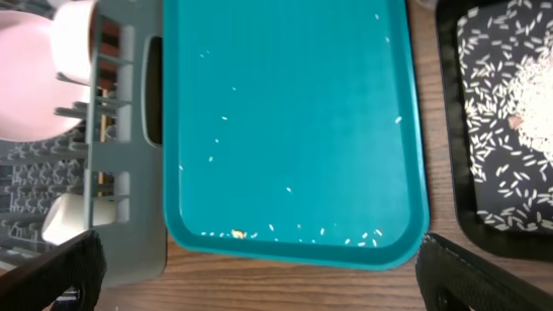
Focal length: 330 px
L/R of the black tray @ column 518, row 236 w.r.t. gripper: Right
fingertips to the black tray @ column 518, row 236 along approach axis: 9.7 centimeters
